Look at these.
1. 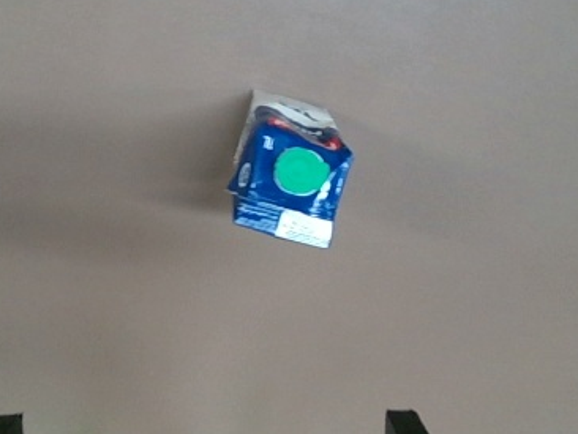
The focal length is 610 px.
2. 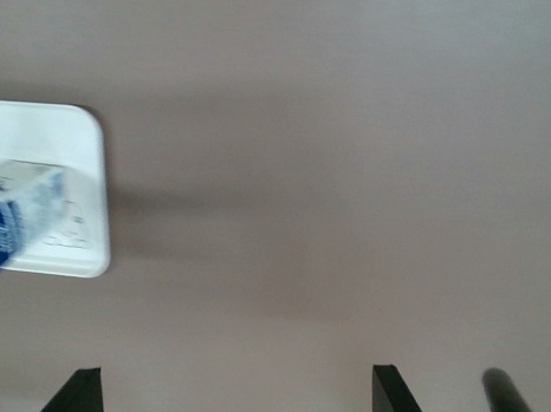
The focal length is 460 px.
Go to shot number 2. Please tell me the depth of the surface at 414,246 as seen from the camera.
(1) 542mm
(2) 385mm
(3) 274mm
(1) 542mm
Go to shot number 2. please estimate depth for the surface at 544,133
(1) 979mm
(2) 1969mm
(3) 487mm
(3) 487mm
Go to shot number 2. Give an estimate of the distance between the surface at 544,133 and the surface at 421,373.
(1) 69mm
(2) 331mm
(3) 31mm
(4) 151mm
(2) 331mm
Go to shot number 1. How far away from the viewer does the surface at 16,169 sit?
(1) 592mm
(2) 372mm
(1) 592mm
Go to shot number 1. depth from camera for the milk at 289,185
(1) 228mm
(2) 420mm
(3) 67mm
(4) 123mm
(2) 420mm
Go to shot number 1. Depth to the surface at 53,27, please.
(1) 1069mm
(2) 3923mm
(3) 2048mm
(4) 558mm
(4) 558mm
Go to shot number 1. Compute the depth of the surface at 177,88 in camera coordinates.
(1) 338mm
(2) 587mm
(2) 587mm
